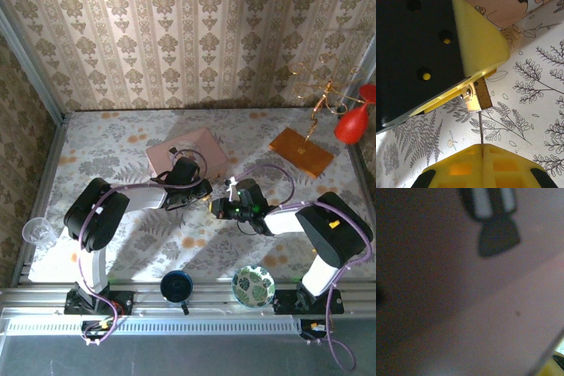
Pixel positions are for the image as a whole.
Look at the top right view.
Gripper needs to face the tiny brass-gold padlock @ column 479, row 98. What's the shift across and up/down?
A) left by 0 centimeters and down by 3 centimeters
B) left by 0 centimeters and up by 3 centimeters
B
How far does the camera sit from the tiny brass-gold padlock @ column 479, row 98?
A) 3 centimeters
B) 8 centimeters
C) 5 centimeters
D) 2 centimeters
B
